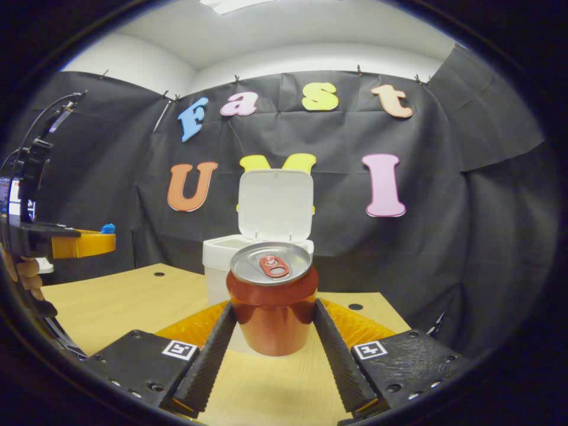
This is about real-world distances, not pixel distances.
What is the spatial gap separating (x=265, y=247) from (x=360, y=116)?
90.3cm

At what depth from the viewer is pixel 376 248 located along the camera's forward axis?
0.681 meters

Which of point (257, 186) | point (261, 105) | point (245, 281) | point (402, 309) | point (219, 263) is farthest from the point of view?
point (261, 105)

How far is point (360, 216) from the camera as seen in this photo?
69.6 cm

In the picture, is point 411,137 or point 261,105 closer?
point 411,137

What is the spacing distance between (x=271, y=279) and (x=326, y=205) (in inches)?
26.40

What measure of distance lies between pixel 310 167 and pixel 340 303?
62.9cm

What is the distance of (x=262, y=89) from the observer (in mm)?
892

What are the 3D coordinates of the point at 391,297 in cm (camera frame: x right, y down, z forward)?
(47.4, 40.9, 65.4)

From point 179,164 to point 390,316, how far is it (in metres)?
1.277

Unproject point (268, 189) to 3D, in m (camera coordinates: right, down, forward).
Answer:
(-0.039, -0.067, 0.476)

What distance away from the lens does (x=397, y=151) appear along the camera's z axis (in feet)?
2.180

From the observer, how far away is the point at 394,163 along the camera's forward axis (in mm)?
664

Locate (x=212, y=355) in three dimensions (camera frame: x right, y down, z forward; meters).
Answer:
(-0.035, 0.081, 0.064)

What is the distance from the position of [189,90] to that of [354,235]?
164.0 centimetres

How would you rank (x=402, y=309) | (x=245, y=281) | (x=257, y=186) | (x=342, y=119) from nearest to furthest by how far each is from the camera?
1. (x=245, y=281)
2. (x=257, y=186)
3. (x=402, y=309)
4. (x=342, y=119)

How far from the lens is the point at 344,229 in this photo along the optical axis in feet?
2.334

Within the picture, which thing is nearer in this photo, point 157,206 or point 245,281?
point 245,281

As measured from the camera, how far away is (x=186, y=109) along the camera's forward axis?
0.996 m

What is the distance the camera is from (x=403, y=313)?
61.7 cm

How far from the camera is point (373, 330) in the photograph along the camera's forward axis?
7.9 centimetres
